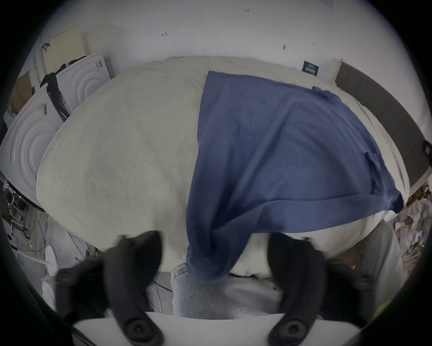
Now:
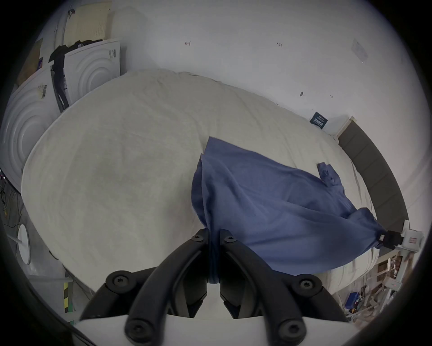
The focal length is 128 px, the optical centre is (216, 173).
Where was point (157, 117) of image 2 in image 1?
[154, 80]
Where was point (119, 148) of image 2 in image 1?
[124, 104]
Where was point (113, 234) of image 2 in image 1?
[117, 152]
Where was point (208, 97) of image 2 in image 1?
[196, 63]
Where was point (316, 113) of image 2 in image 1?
[306, 62]
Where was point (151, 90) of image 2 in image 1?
[144, 73]
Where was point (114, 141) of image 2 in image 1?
[120, 103]
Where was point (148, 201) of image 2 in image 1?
[152, 119]
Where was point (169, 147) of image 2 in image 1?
[168, 89]
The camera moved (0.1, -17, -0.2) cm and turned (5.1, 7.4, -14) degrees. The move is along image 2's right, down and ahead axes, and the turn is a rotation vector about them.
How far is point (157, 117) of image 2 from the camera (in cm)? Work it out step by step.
Same point in image 1: (154, 80)
Lens distortion: too large to triangulate
Depth by eye: about 34.8 cm
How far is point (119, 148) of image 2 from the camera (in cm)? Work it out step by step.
Same point in image 1: (124, 104)
Lens distortion: too large to triangulate
Depth by eye: about 25.7 cm
